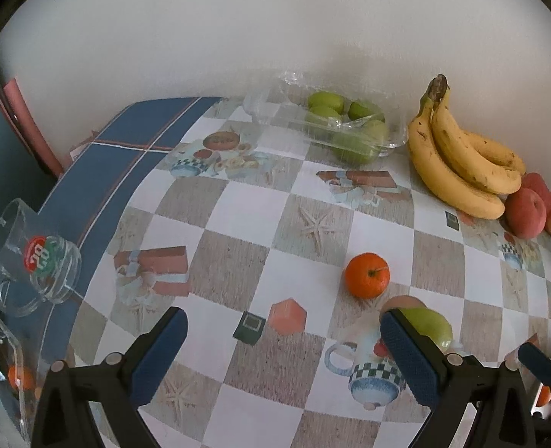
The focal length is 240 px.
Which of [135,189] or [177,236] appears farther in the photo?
[135,189]

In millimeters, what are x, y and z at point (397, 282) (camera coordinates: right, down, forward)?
(110, 52, 187)

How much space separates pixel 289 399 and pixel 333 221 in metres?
0.164

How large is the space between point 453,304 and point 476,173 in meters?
0.149

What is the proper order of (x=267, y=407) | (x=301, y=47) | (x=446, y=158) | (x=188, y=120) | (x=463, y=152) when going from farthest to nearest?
1. (x=188, y=120)
2. (x=301, y=47)
3. (x=446, y=158)
4. (x=463, y=152)
5. (x=267, y=407)

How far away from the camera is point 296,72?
0.307m

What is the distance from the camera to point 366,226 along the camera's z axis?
0.217 meters

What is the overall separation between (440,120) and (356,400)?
0.962 ft

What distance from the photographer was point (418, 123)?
21.9 centimetres

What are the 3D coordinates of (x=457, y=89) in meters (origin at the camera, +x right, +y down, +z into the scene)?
(0.263, -0.205, 0.224)

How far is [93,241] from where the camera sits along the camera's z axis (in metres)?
0.229

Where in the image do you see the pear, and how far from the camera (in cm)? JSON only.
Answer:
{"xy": [433, 326], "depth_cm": 13.3}

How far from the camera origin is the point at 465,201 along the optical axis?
0.679 ft

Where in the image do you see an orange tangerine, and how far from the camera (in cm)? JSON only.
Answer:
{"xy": [367, 276], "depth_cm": 16.5}

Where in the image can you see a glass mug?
[38,261]

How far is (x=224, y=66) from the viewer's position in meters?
0.333

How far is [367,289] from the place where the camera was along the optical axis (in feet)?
0.542

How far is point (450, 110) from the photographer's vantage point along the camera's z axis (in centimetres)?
25.1

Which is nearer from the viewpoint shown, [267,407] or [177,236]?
[267,407]

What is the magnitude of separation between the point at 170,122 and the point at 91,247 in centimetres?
23.8
